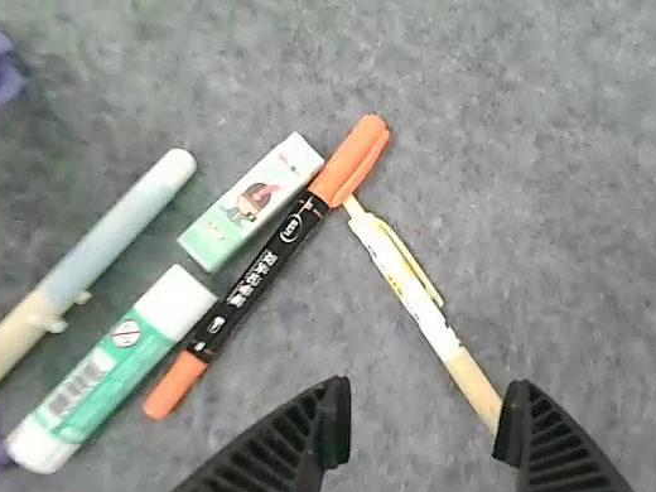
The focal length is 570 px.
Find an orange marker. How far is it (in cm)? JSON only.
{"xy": [356, 157], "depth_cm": 22.4}
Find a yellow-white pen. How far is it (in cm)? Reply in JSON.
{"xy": [401, 270], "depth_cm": 22.6}
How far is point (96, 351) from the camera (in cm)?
20.1
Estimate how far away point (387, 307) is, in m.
0.231
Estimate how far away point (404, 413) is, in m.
0.230
